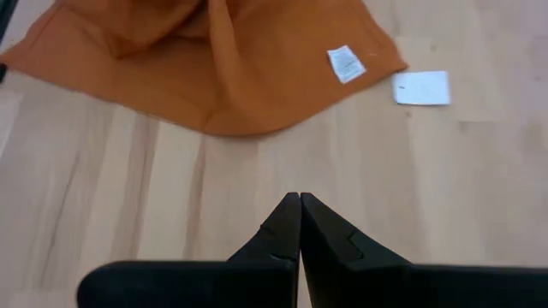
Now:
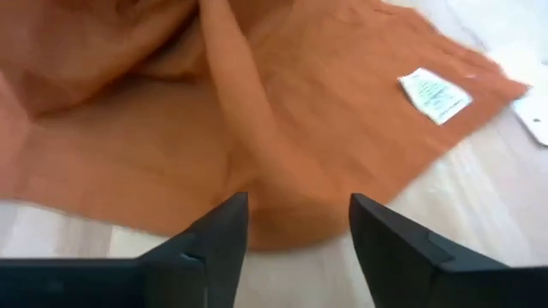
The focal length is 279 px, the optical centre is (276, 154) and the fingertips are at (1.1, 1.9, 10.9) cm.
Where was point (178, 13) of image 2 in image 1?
[197, 1]
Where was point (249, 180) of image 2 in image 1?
[225, 104]
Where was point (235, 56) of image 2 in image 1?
[223, 35]
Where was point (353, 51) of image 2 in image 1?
[306, 29]
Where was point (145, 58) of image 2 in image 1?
[178, 26]
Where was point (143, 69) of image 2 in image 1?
[177, 32]
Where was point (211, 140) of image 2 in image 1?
[211, 80]
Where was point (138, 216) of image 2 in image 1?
[171, 116]
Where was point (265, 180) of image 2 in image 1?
[231, 105]
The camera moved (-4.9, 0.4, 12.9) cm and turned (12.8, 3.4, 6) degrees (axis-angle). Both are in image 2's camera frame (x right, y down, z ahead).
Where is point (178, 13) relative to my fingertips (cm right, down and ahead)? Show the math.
Same point in image 1: (197, 1)
Lens distortion: small
With the camera's turn undone = (197, 1) rotated by (-12.8, -3.4, -6) degrees = (175, 81)
Disparity in y = 81 − 13 = 68 px
Pixels from centre = 81 − 154 = -73 px
Depth = (focal length × move down − pixels from centre × move ahead) ÷ disparity = (279 × 0.4 − (-73) × 12.9) ÷ 68 = (111.6 − (-941.7)) ÷ 68 = 1053.3 ÷ 68 = 15.5 cm
Right of the camera = (x − centre x) × depth ÷ focal length = (178 − 276) × 15.5 ÷ 279 = -5.4 cm
Down from the camera = (y − centre y) × depth ÷ focal length = (13 − 154) × 15.5 ÷ 279 = -7.8 cm
Offset = (right, down, depth) − fingertips = (-5.4, -7.8, 15.5) − (1.1, 1.9, 10.9) = (-6.5, -9.7, 4.6) cm
Would closing now pinch that exact spot? no
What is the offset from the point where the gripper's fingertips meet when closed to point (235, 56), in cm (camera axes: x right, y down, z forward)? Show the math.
Same point in image 1: (223, 35)
Lens distortion: small
With the camera's turn undone = (223, 35) rotated by (-12.8, -3.4, -6) degrees = (201, 109)
Disparity in y = 109 − 56 = 53 px
Pixels from centre = 109 − 154 = -45 px
Depth = (focal length × move down − pixels from centre × move ahead) ÷ disparity = (279 × 0.4 − (-45) × 12.9) ÷ 53 = (111.6 − (-580.5)) ÷ 53 = 692.1 ÷ 53 = 13.1 cm
Right of the camera = (x − centre x) × depth ÷ focal length = (235 − 276) × 13.1 ÷ 279 = -1.9 cm
Down from the camera = (y − centre y) × depth ÷ focal length = (56 − 154) × 13.1 ÷ 279 = -4.6 cm
Offset = (right, down, depth) − fingertips = (-1.9, -4.6, 13.1) − (1.1, 1.9, 10.9) = (-3.0, -6.5, 2.2) cm
Would closing now pinch that exact spot? no
